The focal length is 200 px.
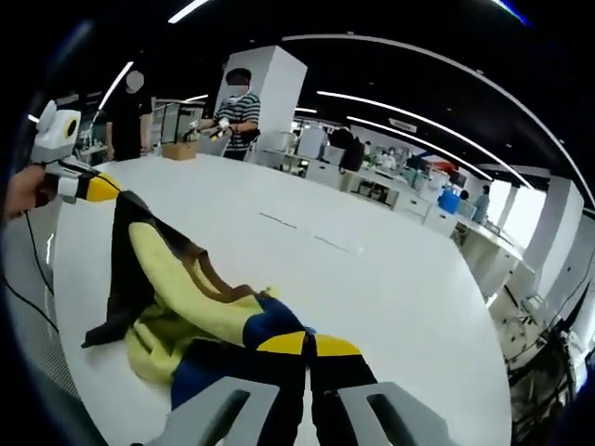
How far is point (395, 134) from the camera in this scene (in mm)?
4794

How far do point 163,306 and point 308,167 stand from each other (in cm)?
239.6

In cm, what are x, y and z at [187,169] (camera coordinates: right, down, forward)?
(-60.4, -35.8, 82.9)

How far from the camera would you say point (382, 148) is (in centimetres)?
507.9

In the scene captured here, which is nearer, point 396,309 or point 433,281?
point 396,309

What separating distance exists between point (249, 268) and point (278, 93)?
3312 millimetres

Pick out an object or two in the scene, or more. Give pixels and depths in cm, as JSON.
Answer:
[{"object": "cardboard box", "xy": [178, 149], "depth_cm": 99.2}, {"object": "garment", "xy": [177, 297], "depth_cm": 13.9}, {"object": "white worktop", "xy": [372, 279], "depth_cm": 38.4}]

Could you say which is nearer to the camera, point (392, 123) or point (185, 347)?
point (185, 347)

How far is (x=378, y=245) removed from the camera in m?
0.535

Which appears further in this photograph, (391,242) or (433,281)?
(391,242)

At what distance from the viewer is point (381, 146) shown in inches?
199.85

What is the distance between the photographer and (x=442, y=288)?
0.400 meters

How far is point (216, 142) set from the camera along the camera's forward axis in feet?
4.401

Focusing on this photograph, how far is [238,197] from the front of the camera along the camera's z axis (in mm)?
616

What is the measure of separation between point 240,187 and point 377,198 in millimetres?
4333

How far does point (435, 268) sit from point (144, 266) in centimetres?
63.9

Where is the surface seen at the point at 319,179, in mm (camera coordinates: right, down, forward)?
(171, -742, 2363)

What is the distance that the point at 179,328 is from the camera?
172 millimetres
